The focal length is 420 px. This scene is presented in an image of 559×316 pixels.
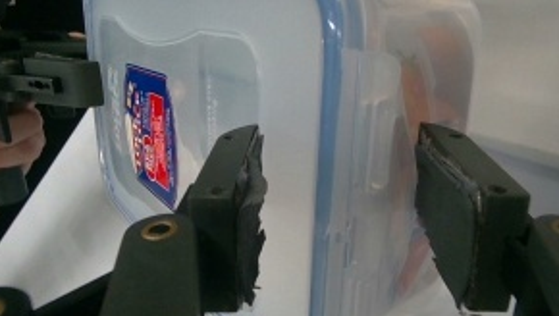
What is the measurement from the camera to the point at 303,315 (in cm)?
9.5

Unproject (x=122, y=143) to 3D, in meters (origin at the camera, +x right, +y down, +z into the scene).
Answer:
(-0.084, -0.008, 0.230)

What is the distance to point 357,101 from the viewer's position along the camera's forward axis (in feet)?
0.251

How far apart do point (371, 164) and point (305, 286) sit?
0.102 feet

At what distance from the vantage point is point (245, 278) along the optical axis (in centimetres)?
7.6

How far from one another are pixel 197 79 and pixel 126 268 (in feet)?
0.306

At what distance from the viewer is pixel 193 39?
13.6 cm

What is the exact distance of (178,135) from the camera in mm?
172

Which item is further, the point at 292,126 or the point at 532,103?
the point at 532,103

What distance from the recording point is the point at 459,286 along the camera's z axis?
0.075m

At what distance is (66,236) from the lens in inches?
15.56

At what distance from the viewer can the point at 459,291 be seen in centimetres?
7.5

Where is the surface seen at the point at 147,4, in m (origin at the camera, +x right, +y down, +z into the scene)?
(-0.053, -0.062, 0.170)

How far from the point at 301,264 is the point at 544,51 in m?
0.140

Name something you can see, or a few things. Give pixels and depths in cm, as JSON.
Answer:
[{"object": "container", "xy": [214, 49], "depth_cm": 12.0}]

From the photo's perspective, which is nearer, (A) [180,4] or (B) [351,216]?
(B) [351,216]

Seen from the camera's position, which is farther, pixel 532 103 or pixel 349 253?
pixel 532 103

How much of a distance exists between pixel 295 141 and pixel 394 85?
0.023 metres
